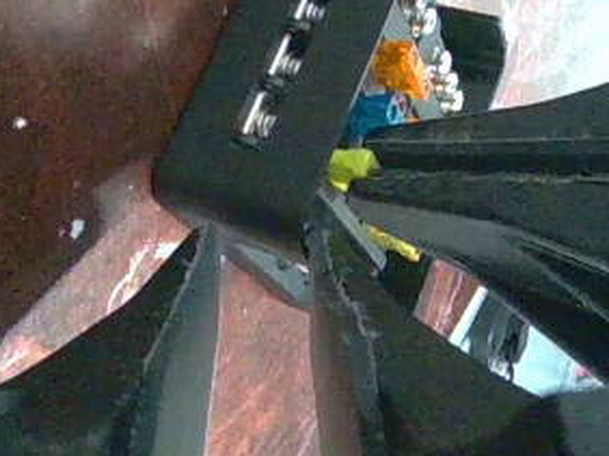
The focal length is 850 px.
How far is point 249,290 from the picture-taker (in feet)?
0.68

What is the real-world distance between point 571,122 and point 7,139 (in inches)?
3.42

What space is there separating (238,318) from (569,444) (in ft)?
0.56

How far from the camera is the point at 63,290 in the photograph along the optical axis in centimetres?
14.4

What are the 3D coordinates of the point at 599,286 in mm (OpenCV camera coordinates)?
(48, 9, 141)

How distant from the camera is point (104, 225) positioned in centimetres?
14.9

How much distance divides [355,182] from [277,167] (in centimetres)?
2.1

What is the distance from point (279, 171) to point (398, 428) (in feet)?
0.28

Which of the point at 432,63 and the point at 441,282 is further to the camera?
the point at 441,282

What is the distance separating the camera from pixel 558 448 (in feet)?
0.13

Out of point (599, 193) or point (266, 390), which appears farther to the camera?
point (266, 390)

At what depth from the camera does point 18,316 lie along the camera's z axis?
0.445 ft

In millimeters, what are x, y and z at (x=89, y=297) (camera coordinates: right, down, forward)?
(-38, 12, 151)

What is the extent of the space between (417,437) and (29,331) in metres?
0.10

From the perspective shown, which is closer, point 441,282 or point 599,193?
point 599,193

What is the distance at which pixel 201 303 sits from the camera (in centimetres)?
13.2

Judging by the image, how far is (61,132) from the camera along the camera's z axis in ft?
0.43

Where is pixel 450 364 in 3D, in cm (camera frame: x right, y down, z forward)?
(1.5, 1.4, 8.9)

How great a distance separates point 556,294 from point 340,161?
4.7 centimetres

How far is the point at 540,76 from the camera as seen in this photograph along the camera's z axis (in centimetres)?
42.9

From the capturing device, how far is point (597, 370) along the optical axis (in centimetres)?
15.7

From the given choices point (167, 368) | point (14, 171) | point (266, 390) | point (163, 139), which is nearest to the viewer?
point (167, 368)

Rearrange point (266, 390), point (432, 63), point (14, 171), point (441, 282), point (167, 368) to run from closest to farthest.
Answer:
point (167, 368) < point (14, 171) < point (432, 63) < point (266, 390) < point (441, 282)
